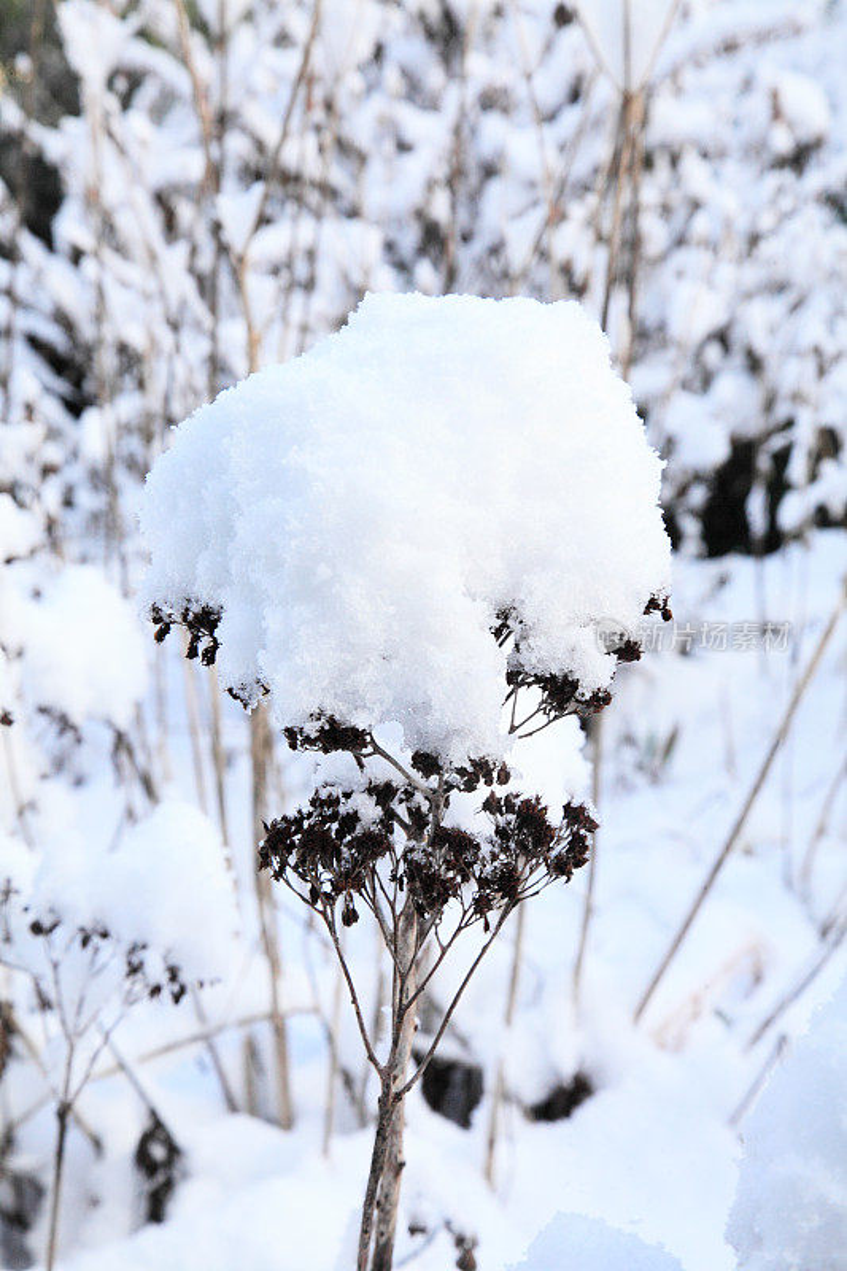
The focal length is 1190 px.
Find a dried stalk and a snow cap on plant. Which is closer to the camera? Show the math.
Dried stalk: at (746, 804), depth ≈ 47.9 cm
Snow cap on plant: at (413, 523), depth ≈ 24.6 cm
Comparison: 24.6 < 47.9
Closer to the camera: snow cap on plant
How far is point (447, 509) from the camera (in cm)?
24.8
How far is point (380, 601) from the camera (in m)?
0.25
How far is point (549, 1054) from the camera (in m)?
0.54
